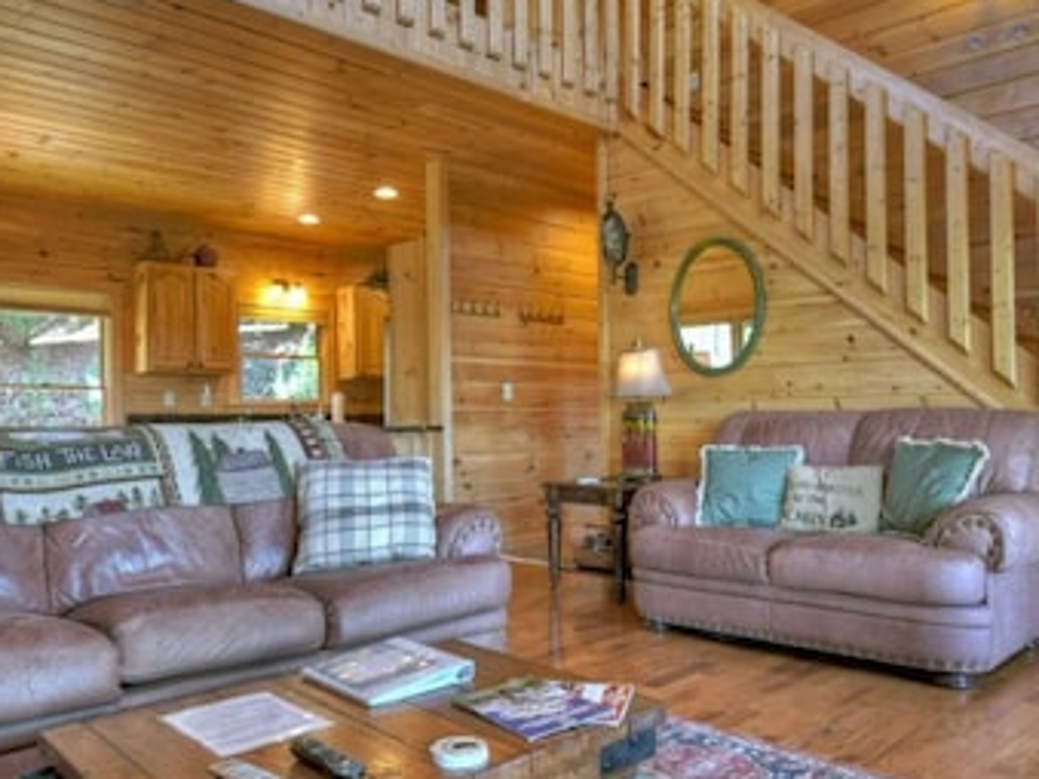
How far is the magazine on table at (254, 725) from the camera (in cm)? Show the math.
Endpoints: (161, 717), (329, 723)
Physical size ≈ 31.1 cm
Apparent size = √((329 - 161)² + (723 - 717)²) = 168 px
Focal length ≈ 920 px
Depth = focal length · physical size / apparent size = 920 · 31.1 / 168 = 170.3 cm
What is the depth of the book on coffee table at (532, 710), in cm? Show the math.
Endpoints: (452, 702), (631, 702)
Physical size ≈ 34.0 cm
Apparent size = 631 - 452 = 179 px
Depth = focal length · physical size / apparent size = 920 · 34.0 / 179 = 174.7 cm
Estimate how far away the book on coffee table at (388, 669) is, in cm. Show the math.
Endpoints: (300, 673), (475, 666)
Physical size ≈ 36.4 cm
Apparent size = √((475 - 300)² + (673 - 666)²) = 175 px
Depth = focal length · physical size / apparent size = 920 · 36.4 / 175 = 191.4 cm
